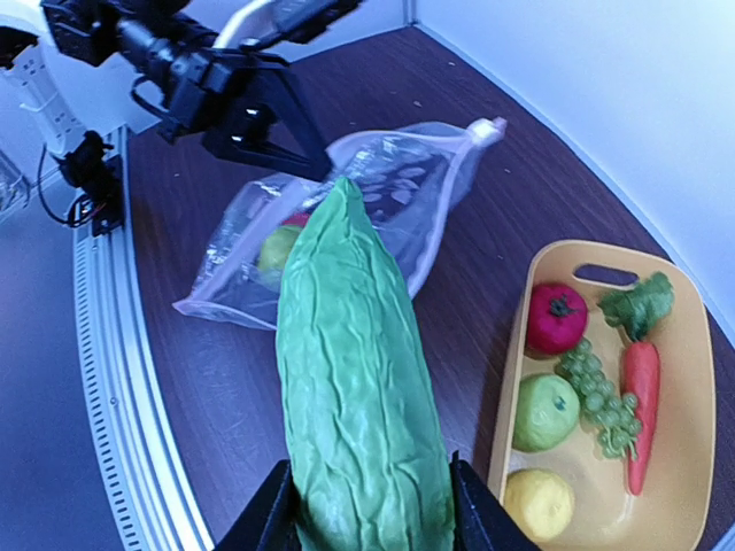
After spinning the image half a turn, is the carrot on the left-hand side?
yes
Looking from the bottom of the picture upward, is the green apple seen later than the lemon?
yes
